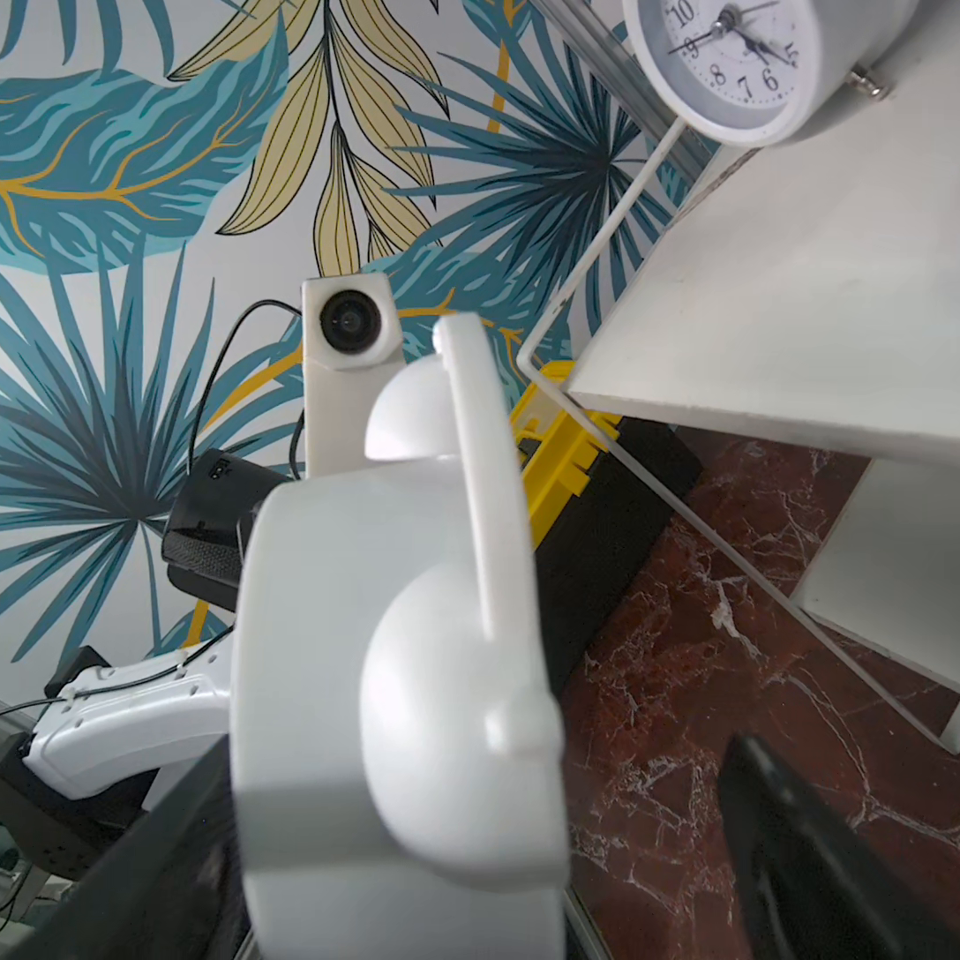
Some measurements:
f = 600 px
Query: would 30 cm of forward travel leave the gripper short of the white clock at (760, 5)
Reply YES or NO.
Result: NO.
Query: Need to know: does aligning with the white clock at (760, 5) require a leftward move of the jaws? Reply YES or NO.
Result: NO.
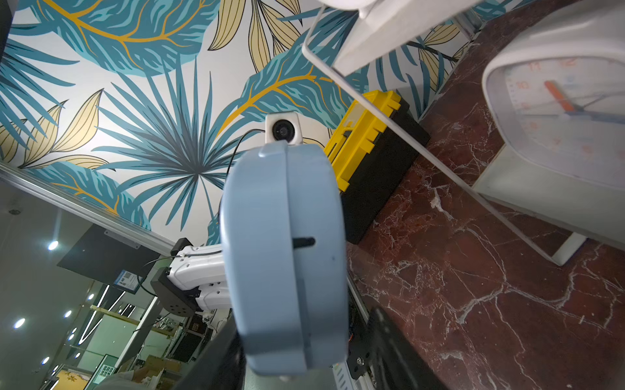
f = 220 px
Query: would 4 cm of forward travel leave the gripper short of the white clock
Reply YES or NO.
Result: YES.
Query: Need to know: does aligning with the white clock require a leftward move of the jaws? Reply YES or NO.
Result: NO.
